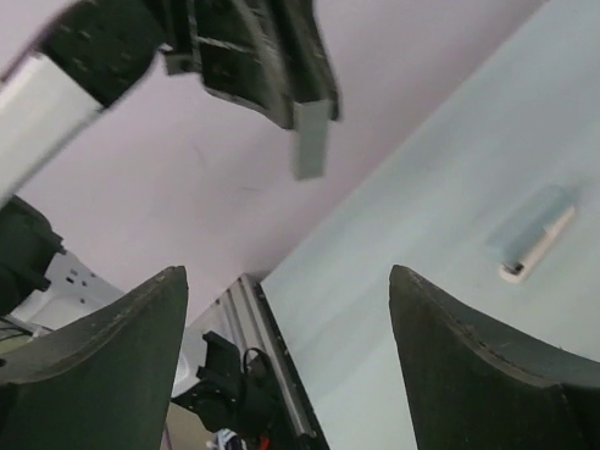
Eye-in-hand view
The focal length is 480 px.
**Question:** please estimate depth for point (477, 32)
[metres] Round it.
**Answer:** 0.78 metres.

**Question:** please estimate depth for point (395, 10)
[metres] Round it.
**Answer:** 0.74 metres.

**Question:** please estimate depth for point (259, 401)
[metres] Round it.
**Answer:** 0.57 metres.

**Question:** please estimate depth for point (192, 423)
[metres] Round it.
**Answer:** 0.72 metres.

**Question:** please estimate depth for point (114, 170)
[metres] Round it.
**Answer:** 0.73 metres.

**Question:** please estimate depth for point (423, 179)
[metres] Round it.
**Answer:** 0.70 metres.

